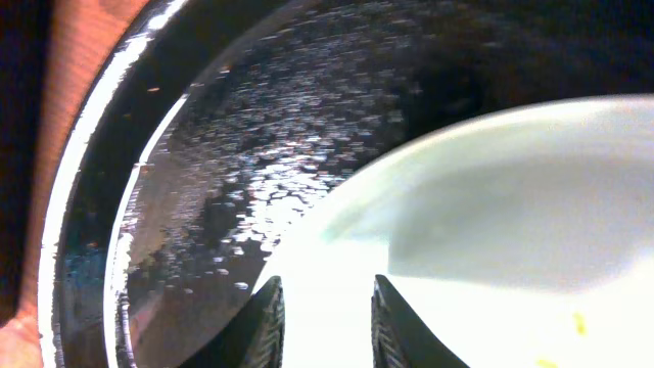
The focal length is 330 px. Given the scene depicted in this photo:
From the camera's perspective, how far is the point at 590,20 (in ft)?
0.262

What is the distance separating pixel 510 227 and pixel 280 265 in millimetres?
74

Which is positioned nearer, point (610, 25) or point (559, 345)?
point (610, 25)

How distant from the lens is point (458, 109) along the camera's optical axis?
0.092 meters

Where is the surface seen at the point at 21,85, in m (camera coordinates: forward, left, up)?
(0.128, 0.118, 0.038)

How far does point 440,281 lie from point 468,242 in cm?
1.5

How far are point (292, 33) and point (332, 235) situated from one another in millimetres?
64

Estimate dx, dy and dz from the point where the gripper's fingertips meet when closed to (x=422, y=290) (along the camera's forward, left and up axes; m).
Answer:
(0.012, -0.032, 0.000)

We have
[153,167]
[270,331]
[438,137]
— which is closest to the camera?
[270,331]

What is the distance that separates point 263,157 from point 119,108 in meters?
0.051

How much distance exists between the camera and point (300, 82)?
10.0 centimetres

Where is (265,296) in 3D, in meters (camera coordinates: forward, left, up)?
(0.078, 0.014, -0.027)

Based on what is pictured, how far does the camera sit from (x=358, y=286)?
0.363 ft

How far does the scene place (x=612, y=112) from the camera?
82 mm

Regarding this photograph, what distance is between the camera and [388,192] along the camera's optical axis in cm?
10.3

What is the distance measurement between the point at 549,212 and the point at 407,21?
6.7cm

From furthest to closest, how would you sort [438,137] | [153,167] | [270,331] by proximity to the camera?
[153,167]
[438,137]
[270,331]

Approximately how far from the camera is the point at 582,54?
82 mm

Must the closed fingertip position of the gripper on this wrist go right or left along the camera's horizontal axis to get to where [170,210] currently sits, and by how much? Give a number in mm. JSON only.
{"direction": "left", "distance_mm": 57}

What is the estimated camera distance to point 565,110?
0.280 ft

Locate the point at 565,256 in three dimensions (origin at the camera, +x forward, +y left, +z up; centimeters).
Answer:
(9.6, -7.1, -2.1)

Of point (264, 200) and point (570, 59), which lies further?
point (264, 200)

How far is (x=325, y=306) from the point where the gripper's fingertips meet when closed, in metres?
0.021

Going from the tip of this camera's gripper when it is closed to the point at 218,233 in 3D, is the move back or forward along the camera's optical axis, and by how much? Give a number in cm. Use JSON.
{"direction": "forward", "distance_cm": 2.4}

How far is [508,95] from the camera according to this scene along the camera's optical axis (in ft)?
0.289

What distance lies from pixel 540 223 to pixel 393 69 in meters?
0.062

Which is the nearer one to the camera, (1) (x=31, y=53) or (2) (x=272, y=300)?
(2) (x=272, y=300)
